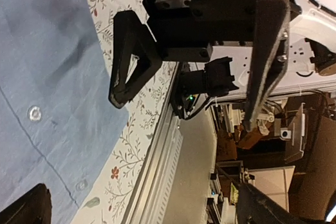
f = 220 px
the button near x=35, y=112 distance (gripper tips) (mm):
108
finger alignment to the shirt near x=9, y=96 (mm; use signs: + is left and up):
[+96, +21]
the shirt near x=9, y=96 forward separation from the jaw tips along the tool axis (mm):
59
